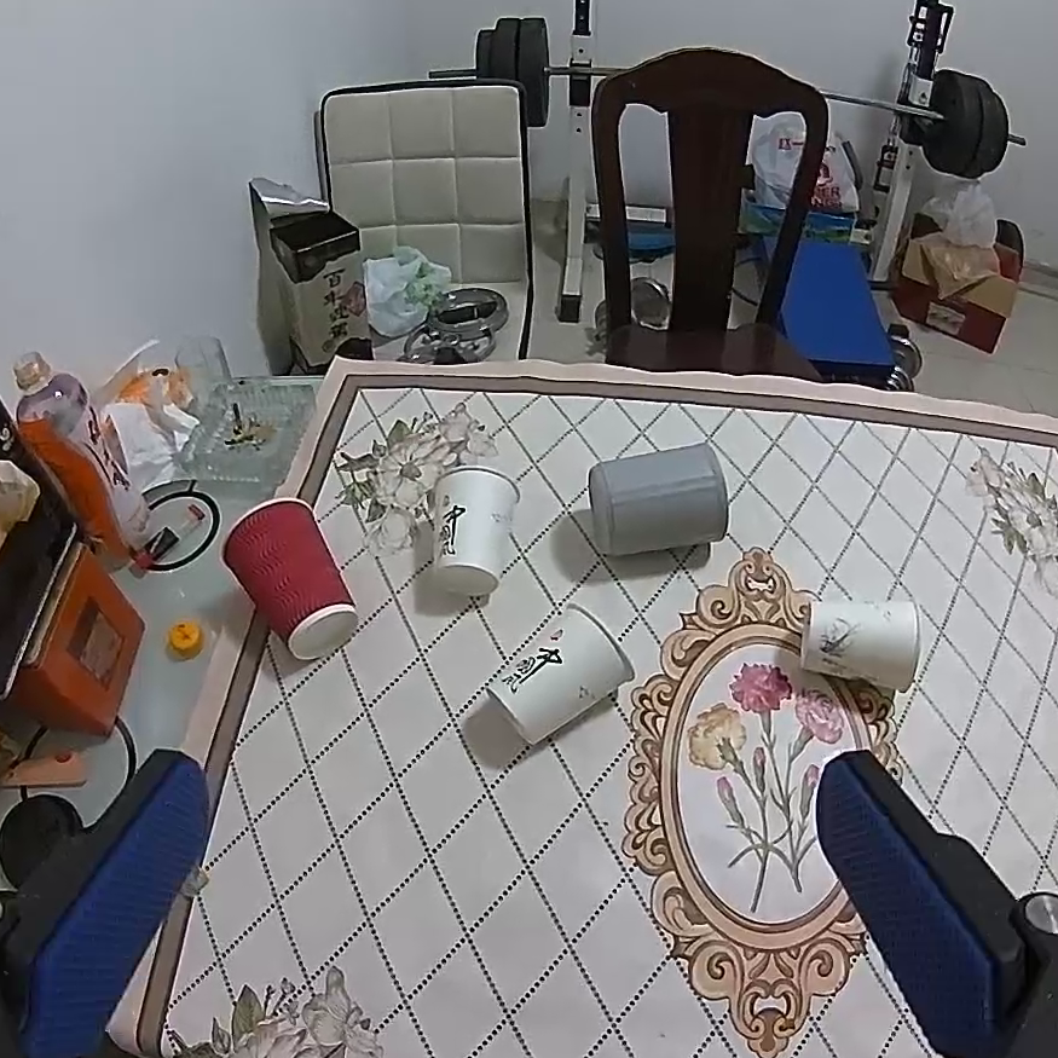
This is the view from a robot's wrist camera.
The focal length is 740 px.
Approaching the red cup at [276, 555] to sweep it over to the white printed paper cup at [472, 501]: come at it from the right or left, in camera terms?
left
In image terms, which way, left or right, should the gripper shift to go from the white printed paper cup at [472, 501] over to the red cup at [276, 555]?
left
